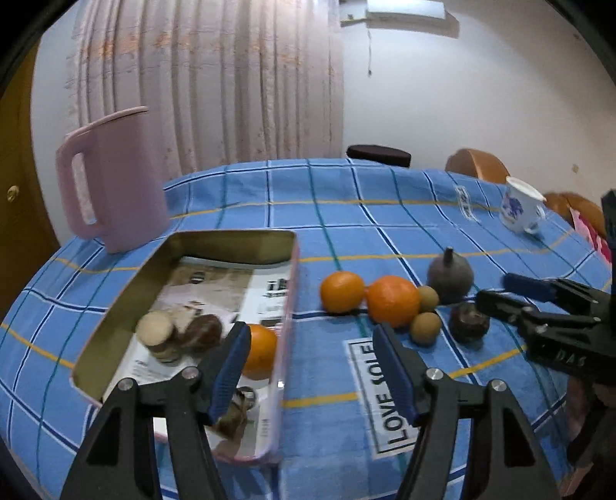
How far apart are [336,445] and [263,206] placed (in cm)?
34.9

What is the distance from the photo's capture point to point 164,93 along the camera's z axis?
649 millimetres

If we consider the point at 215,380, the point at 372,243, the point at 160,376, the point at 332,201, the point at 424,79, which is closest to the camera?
the point at 215,380

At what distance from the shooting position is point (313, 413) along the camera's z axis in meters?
0.132

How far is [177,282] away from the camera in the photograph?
232mm

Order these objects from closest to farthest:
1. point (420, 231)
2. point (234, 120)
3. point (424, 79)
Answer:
point (420, 231), point (234, 120), point (424, 79)

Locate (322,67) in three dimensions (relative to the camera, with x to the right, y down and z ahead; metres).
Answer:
(0.114, -1.800, 1.589)

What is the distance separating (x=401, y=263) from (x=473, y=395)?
212 millimetres

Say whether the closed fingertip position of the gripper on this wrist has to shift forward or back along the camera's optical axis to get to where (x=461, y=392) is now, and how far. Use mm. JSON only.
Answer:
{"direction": "back", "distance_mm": 68}

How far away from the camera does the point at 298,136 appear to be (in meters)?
1.703

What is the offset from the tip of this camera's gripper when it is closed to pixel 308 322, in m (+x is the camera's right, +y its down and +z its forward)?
(-0.001, 0.014, 0.067)

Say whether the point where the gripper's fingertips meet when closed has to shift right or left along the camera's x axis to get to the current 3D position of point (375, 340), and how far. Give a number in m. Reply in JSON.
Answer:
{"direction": "right", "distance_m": 0.032}

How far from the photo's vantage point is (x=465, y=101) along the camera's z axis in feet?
5.151

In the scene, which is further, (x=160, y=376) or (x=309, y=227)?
(x=309, y=227)

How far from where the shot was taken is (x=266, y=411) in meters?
0.132

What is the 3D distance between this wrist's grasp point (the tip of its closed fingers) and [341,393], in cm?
5.8

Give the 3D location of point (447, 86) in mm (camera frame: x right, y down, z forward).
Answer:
(1389, -1807, 1569)

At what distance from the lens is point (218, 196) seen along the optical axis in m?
0.390

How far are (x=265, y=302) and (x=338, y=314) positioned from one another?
2.64 inches

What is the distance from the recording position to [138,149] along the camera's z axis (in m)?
0.245

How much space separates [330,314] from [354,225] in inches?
6.83

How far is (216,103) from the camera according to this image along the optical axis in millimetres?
938

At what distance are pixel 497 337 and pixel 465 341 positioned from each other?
0.045 m

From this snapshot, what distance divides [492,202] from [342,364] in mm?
511

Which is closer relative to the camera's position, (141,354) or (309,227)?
(141,354)

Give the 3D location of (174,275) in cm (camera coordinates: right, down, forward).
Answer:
(-15.5, 1.2, 23.9)

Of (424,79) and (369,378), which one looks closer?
(369,378)
